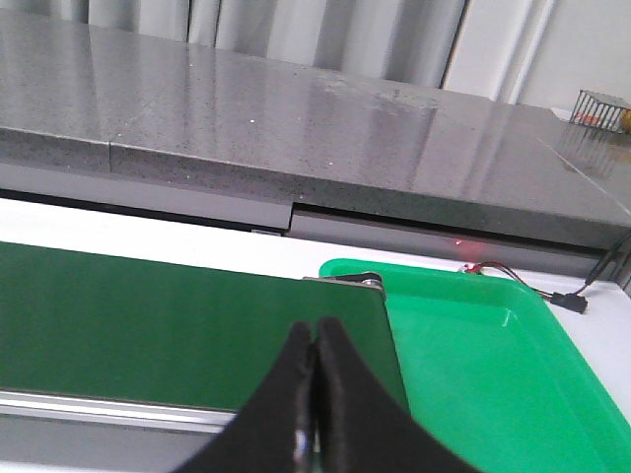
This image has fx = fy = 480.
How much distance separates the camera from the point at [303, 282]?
43.9 centimetres
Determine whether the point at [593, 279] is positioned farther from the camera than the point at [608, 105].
no
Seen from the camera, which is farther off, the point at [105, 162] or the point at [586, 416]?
the point at [105, 162]
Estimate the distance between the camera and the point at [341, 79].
105.7 centimetres
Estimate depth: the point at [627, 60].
113.9 centimetres
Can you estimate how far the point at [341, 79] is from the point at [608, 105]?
59.1 centimetres
